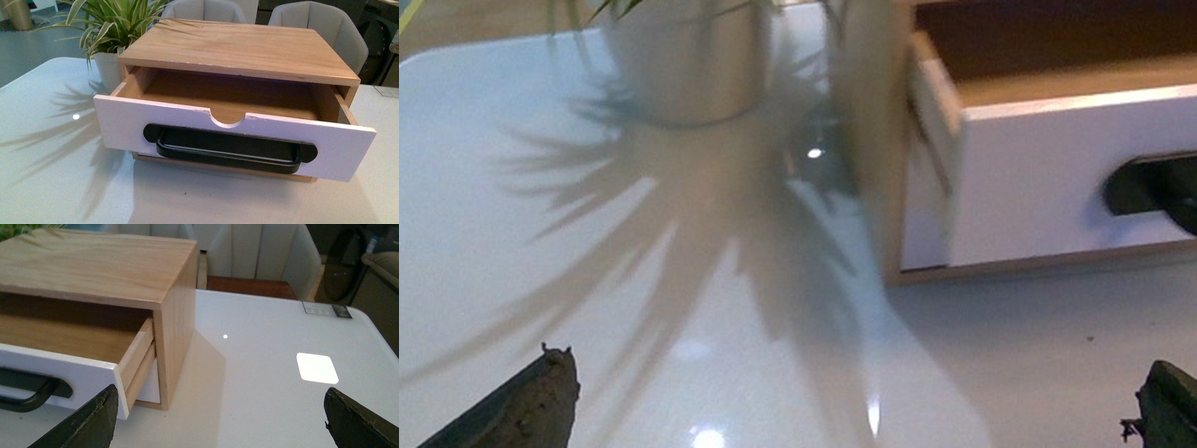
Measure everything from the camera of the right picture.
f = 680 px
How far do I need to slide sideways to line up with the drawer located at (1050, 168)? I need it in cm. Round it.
Right by 9 cm.
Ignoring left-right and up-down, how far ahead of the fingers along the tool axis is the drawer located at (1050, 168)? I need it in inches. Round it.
About 7 in.
